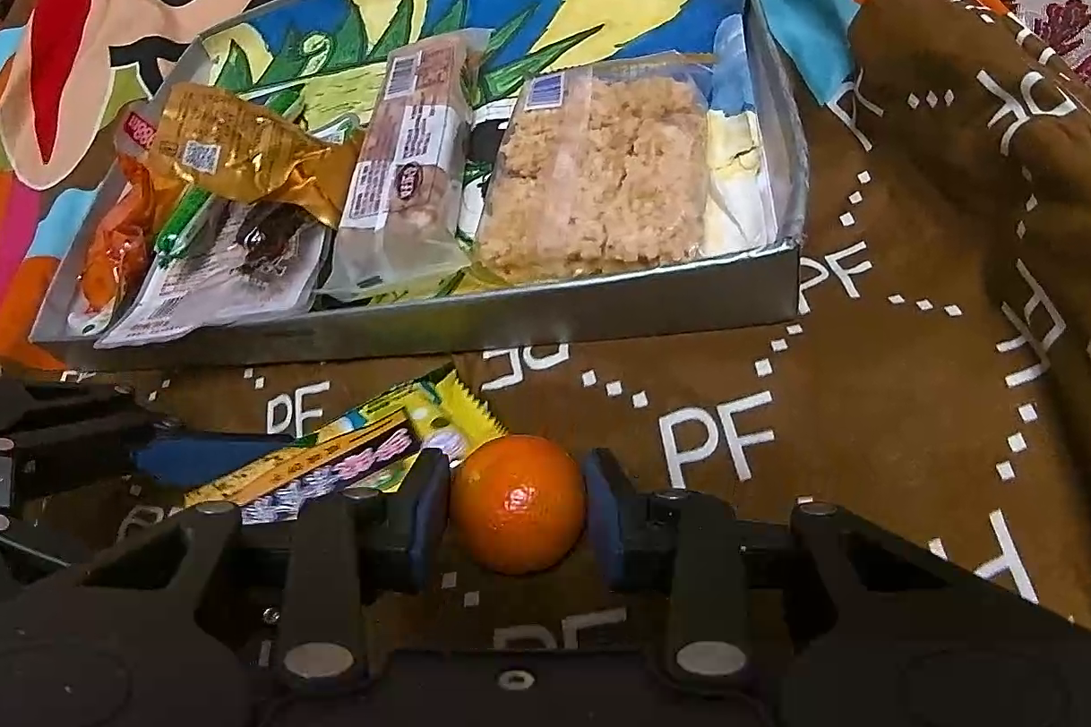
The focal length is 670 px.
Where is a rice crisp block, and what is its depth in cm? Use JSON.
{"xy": [599, 182], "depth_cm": 22.6}
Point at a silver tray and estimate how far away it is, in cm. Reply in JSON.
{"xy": [510, 316], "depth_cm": 20.1}
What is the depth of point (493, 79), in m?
0.315
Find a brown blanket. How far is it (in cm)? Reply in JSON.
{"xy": [913, 406], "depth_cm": 15.3}
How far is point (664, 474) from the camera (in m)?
0.168
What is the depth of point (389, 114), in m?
0.270
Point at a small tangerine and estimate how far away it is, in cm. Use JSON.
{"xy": [520, 504], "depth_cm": 12.1}
